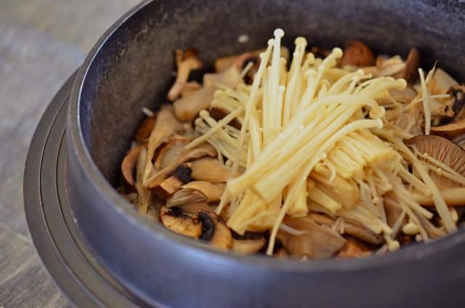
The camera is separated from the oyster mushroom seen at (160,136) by 45.2 centimeters.
